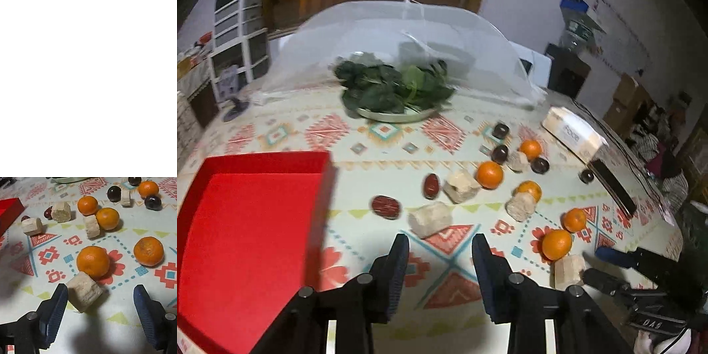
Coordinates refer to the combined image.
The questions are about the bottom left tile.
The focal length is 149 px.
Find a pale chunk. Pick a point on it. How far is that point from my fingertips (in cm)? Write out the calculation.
Where the fingertips would meet: pixel (101, 289), depth ≈ 12.9 cm
Pale chunk: pixel (85, 293), depth ≈ 13.0 cm
Forward = object depth - fingertip depth = 13.0 - 12.9 = 0.1 cm
Right of the fingertips ≈ -1.5 cm
Down from the fingertips ≈ 0.4 cm
Straight-line distance = √(forward² + right² + down²) = √(0.1² + (-1.5)² + 0.4²) = 1.6 cm
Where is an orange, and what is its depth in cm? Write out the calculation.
Pixel: (93, 262)
Opposite edges: (79, 251), (108, 270)
Size in the image = √((108 - 79)² + (270 - 251)²) = 35 px
Real size ≈ 3.7 cm
Depth = focal length · real size / size in the image = 149 · 3.7 / 35 = 15.8 cm
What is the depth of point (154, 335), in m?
0.065
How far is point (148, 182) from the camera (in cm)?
23.0
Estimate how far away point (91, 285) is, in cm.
13.3
